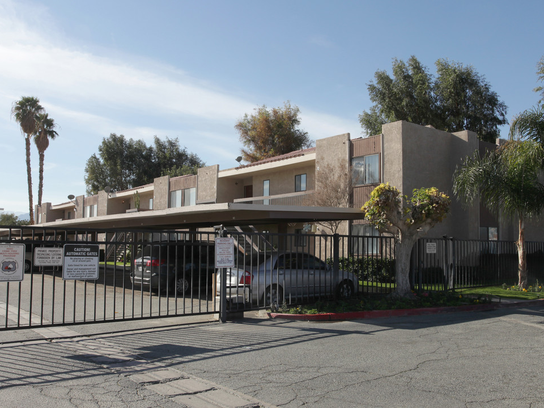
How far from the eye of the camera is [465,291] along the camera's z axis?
1583cm

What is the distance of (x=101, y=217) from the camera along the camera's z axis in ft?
70.5

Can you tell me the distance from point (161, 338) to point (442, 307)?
7.39 meters

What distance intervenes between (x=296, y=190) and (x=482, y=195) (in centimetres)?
1161

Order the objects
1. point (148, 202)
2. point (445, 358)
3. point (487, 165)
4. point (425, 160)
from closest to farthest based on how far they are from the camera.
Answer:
point (445, 358) → point (487, 165) → point (425, 160) → point (148, 202)

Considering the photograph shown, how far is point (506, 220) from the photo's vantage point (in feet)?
80.1

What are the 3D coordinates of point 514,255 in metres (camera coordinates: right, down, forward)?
(9.89, 2.09, 19.33)

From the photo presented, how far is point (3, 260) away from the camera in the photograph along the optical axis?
25.0 ft

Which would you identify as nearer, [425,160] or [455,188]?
[455,188]

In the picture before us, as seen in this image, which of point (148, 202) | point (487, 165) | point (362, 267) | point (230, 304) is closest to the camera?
point (230, 304)

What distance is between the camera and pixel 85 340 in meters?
8.37

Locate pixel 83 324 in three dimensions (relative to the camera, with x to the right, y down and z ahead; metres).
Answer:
(-3.78, 2.42, 9.60)

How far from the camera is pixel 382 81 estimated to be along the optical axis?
39.1m

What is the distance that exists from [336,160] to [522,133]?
8.82m

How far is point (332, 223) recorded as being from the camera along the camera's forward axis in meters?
21.5

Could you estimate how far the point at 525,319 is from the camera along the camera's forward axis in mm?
11086

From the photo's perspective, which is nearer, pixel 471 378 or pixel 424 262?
pixel 471 378

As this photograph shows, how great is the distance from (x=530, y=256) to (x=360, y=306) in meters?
12.7

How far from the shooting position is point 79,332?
9.10m

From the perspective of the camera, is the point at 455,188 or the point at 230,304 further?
the point at 455,188

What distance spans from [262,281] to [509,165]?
34.1 ft

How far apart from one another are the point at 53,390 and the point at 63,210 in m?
52.1

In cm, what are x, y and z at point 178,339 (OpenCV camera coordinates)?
(-166, 241, 850)
